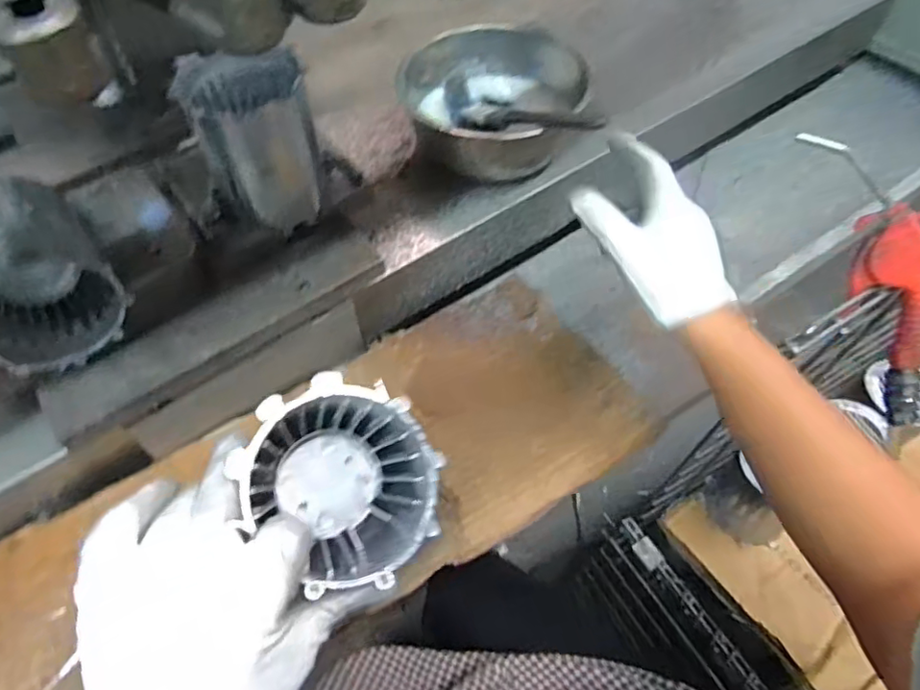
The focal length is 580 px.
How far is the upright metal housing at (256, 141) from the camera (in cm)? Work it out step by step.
Endpoints: (280, 47), (280, 236)
True size ≈ 15.2 cm
Apparent size = 236 - 47 = 189 px
Distance = focal length × true size / apparent size = 580 × 15.2 / 189 = 46.6 cm
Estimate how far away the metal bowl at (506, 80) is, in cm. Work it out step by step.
Endpoints: (399, 91), (589, 91)
True size ≈ 19.5 cm
Apparent size = 589 - 399 = 190 px
Distance = focal length × true size / apparent size = 580 × 19.5 / 190 = 59.5 cm
